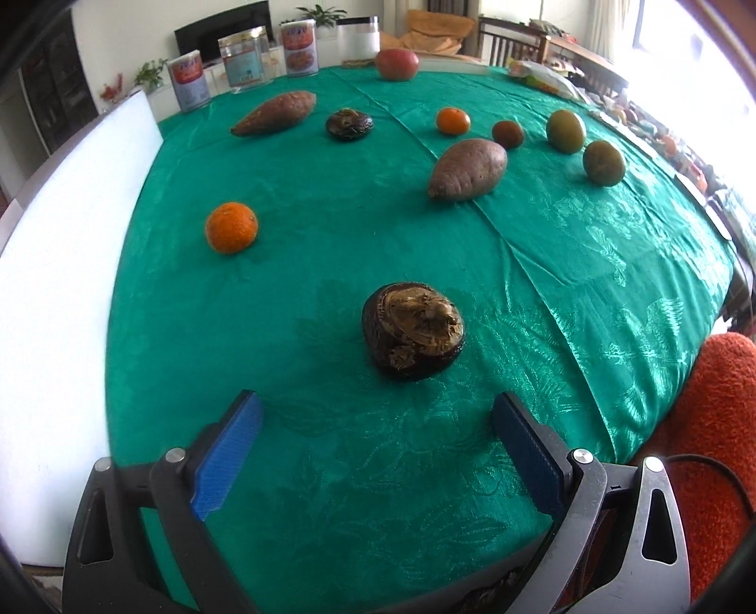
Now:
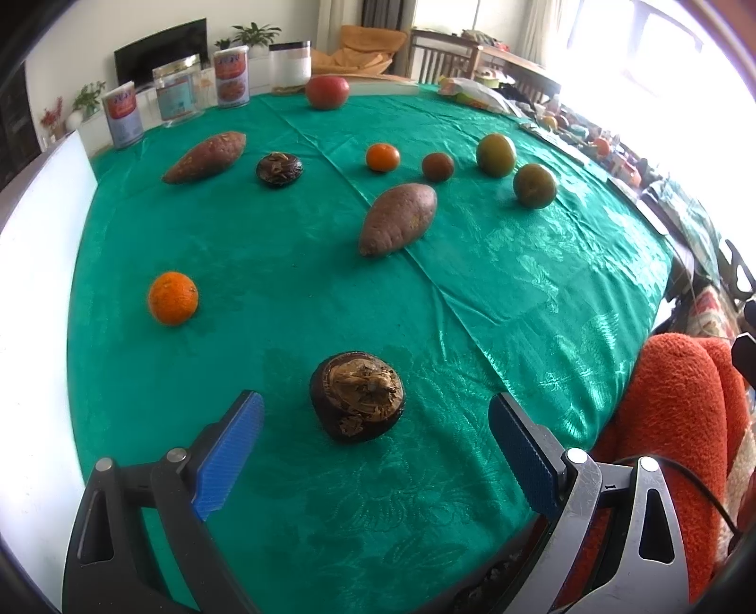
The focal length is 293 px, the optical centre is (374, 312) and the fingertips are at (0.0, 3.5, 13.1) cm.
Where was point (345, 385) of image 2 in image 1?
[401, 310]
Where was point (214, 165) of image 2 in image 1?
[283, 120]
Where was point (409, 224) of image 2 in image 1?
[479, 173]
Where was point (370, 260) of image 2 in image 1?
[438, 206]
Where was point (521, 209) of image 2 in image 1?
[591, 185]
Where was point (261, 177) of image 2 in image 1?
[330, 130]
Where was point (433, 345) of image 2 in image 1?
[498, 295]
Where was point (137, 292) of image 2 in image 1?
[198, 225]
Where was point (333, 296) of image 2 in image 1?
[398, 236]
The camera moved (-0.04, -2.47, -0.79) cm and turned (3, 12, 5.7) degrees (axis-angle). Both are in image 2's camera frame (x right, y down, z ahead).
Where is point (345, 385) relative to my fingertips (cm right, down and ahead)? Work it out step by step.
Match in image 1: (401, 310)
Lens distortion: small
Without the rotation = (401, 310) rotated by (-3, -12, -5.7) degrees = (340, 326)
Parallax in y = 326 − 385 = -59 px
Pixels from centre = 326 − 312 = 14 px
Depth = (focal length × move down − pixels from centre × move ahead) / parallax = (293 × (-2.47) − 14 × (-0.79)) / (-59) = (-723.71 − (-11.06)) / (-59) = -712.65 / (-59) = 12.1 cm
Right of the camera = (x − centre x) × depth / focal length = (345 − 374) × 12.1 / 293 = -1.2 cm
Down from the camera = (y − centre y) × depth / focal length = (385 − 312) × 12.1 / 293 = 3.0 cm
From the fingertips = (right, down, depth) − fingertips = (-1.2, 3.0, 12.1) − (0.0, 3.5, 13.1) = (-1.2, -0.5, -1.0) cm
If I closed now, would that point be between the fingertips? yes
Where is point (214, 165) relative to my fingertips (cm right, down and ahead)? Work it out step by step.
Match in image 1: (283, 120)
Lens distortion: too large to triangulate
Estimated depth ≈ 22.6 cm
Right of the camera ≈ -15.5 cm
Down from the camera ≈ -14.3 cm
From the fingertips = (right, down, depth) − fingertips = (-15.5, -14.3, 22.6) − (0.0, 3.5, 13.1) = (-15.5, -17.8, 9.5) cm
If I closed now, would that point be between the fingertips? no
